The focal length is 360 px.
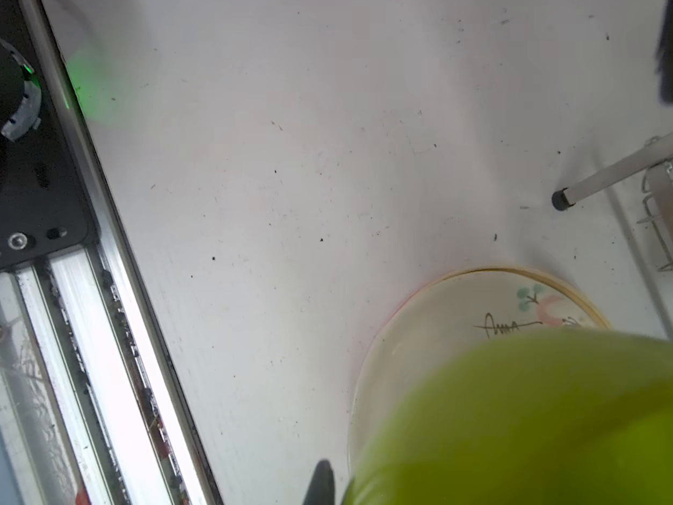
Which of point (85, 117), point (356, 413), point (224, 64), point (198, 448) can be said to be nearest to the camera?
point (356, 413)

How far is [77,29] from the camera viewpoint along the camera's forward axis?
0.26 meters

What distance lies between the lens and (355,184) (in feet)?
0.90

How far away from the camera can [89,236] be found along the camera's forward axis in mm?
234

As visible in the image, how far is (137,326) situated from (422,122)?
0.817ft

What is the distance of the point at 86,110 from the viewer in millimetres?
253

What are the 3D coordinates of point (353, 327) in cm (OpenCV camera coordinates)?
(1.2, 5.0, 25.5)

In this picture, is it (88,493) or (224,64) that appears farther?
(224,64)

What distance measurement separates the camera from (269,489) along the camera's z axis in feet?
0.75

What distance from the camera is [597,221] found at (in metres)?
0.31

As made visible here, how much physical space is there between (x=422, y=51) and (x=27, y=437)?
0.37 m

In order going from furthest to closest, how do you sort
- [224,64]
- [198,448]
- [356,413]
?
1. [224,64]
2. [198,448]
3. [356,413]

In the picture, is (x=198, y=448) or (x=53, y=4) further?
(x=53, y=4)

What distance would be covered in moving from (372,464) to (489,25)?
35.9cm

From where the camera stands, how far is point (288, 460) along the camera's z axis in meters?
0.23

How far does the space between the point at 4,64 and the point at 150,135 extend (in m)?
0.08

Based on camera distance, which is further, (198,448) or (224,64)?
(224,64)

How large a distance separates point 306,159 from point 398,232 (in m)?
0.09

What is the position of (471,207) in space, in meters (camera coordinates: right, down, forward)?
(0.109, -0.033, 0.288)

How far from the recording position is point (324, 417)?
0.791ft

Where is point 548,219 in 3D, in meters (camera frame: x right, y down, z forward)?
(0.178, -0.025, 0.298)

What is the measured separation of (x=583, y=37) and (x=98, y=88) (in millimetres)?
408

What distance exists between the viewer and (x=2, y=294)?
0.22 m
